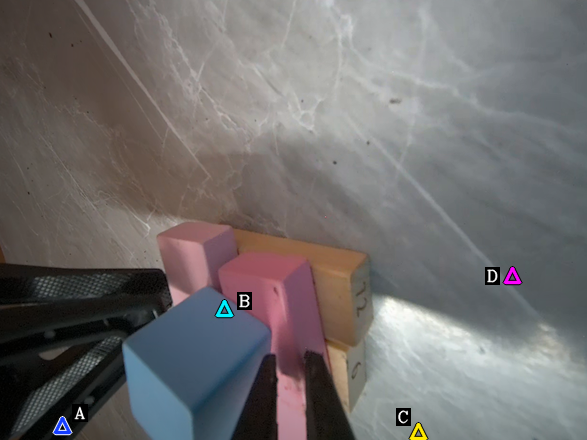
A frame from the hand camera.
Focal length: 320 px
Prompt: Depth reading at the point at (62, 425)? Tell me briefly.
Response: 11.0 cm or so.

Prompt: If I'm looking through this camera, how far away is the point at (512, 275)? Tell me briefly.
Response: Approximately 8.4 cm.

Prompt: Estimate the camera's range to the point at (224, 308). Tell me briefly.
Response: Roughly 10.4 cm from the viewpoint.

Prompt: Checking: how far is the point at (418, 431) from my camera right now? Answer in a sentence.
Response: That's 12.0 cm.

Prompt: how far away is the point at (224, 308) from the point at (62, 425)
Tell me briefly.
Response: Looks like 6.5 cm.

